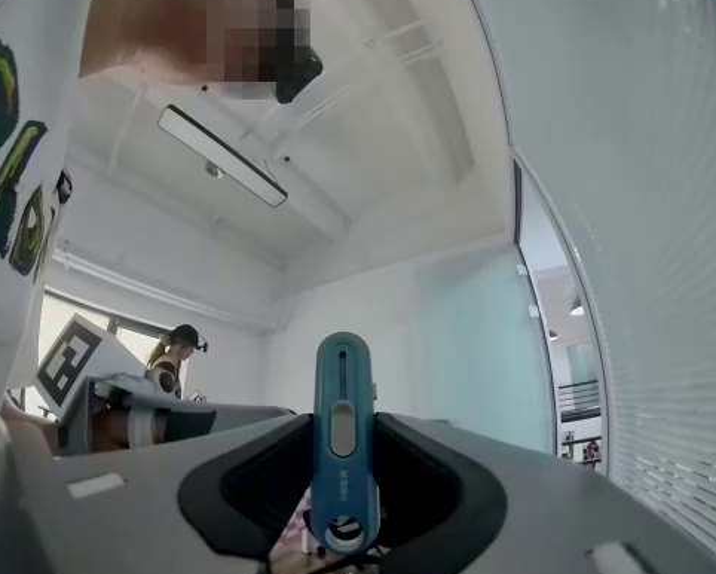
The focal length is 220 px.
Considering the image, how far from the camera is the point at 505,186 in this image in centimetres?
135.2

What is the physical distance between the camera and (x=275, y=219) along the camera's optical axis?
114.78 inches

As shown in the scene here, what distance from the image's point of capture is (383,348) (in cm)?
199.5

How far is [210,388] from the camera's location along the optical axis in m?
2.31

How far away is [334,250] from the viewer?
9.798 ft

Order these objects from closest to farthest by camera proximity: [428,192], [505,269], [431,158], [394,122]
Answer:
[505,269]
[394,122]
[431,158]
[428,192]

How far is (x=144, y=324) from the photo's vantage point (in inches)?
81.09

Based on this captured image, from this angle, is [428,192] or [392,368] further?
[428,192]

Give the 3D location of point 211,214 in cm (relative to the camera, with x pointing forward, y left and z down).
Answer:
(271.8, 200.8, -103.4)

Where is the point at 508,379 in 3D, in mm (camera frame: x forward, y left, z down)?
(1363, -1089, 644)

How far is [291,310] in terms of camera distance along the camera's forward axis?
2.96 m

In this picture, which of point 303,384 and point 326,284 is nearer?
point 303,384

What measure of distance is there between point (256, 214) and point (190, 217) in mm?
901

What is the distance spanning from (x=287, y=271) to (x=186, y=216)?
1647 millimetres

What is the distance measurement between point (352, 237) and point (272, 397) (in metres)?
2.33

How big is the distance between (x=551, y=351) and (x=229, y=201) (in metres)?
3.65

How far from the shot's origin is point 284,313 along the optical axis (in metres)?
3.02
